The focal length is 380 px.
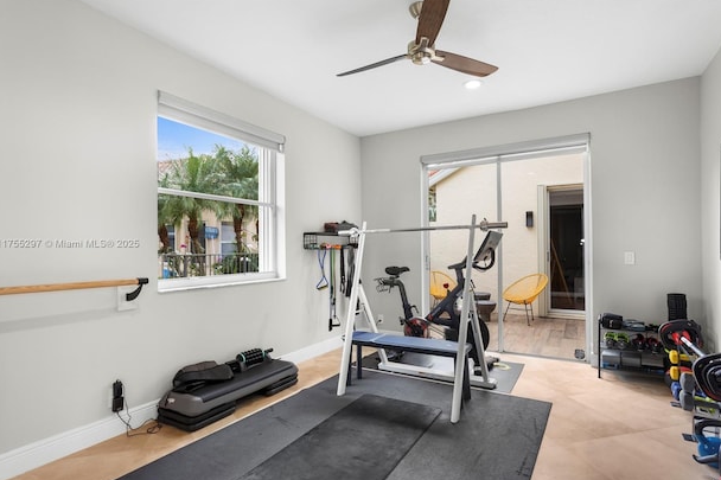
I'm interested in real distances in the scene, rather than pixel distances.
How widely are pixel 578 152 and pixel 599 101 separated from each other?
20.3 inches

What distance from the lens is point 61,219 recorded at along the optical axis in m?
2.27

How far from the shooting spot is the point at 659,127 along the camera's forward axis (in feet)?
11.6

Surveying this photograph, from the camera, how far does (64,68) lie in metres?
2.32

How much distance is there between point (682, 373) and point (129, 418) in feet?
12.2

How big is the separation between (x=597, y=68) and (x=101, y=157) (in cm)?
387

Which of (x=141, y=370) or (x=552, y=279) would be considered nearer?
(x=141, y=370)

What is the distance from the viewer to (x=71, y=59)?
2.35 metres

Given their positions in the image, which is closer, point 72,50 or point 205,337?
point 72,50

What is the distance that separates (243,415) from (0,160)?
2.12 m

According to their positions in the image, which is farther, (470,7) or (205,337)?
(205,337)

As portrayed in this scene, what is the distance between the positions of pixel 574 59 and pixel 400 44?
1.46 metres

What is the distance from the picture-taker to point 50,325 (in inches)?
86.9

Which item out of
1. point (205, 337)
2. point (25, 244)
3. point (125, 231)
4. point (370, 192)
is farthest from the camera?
point (370, 192)

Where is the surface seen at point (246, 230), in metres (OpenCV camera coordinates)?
(-1.10, -0.09, 3.69)

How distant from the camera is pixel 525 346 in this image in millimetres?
4301

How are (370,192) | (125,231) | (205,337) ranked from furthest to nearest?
(370,192)
(205,337)
(125,231)

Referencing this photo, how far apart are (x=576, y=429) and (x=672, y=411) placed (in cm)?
87

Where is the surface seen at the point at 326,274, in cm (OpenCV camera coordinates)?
(-40, 41, 449)

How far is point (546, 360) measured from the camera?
3.95 m

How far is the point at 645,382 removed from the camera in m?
3.31

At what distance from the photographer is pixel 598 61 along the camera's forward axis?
10.2ft

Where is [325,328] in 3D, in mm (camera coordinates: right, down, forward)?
(-408, 1044, 4449)
